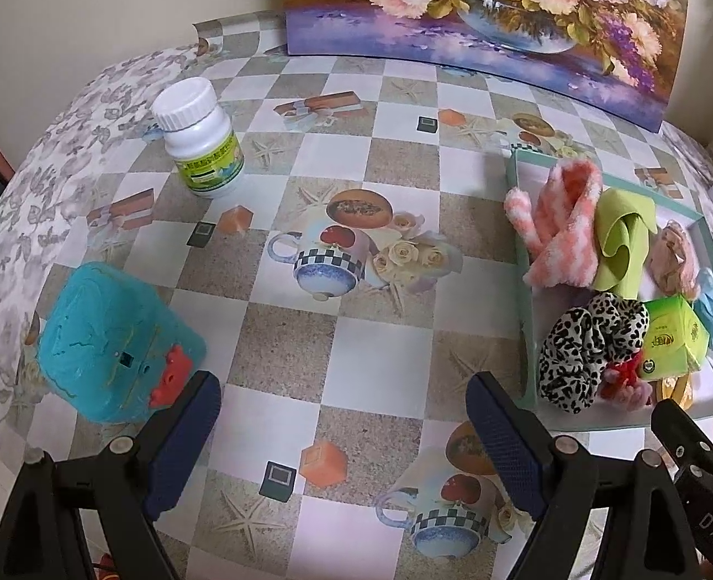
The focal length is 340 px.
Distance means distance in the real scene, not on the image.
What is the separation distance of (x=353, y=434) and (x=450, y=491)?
0.246ft

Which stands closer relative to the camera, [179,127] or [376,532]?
[376,532]

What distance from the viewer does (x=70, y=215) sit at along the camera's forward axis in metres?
0.287

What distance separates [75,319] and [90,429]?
0.127 m

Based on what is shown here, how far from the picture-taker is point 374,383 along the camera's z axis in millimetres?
216

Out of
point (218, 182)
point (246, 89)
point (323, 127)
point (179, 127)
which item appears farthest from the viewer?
point (246, 89)

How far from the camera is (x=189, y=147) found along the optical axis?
0.731ft

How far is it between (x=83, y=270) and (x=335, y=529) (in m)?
0.224

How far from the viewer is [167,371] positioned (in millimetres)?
174

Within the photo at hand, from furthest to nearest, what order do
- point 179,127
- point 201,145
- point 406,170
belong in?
point 406,170 > point 201,145 > point 179,127

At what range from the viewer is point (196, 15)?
1.331ft

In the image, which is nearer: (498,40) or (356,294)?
(356,294)

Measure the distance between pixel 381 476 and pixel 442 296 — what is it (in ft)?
0.432

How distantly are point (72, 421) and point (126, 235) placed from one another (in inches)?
7.22

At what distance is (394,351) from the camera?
0.226 m

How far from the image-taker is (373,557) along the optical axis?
0.546ft

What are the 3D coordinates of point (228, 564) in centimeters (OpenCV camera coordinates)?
(-8.2, 18.5, 15.9)

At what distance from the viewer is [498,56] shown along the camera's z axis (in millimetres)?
346

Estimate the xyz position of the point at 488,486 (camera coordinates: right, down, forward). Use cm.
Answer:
(8.8, 12.9, 18.4)

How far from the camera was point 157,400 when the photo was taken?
168 millimetres

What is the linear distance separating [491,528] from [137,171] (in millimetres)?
467

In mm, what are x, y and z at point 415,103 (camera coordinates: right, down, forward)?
(68, -208, 336)

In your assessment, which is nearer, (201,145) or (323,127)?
(201,145)
